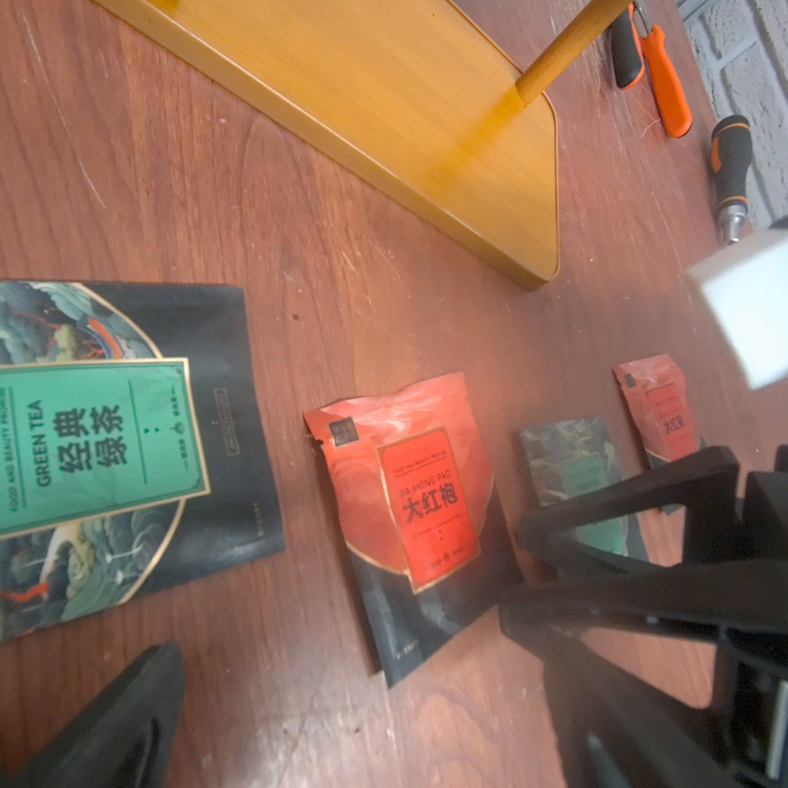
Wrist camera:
Input: If the robot picked up the green-fronted square sachet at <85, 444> and carried it to the placed red bag at <409, 466>, would that object end up farther from the camera or closer to it than where it started?
Output: farther
Input: Assuming the camera doesn't move, which way should the green-fronted square sachet be pushed sideways so it sits in the horizontal centre of the image?
Output: right
Input: The green-fronted square sachet doesn't move. Which way, right or left, does the placed red bag at <409, 466> need to travel in the image to reach it?
Output: left
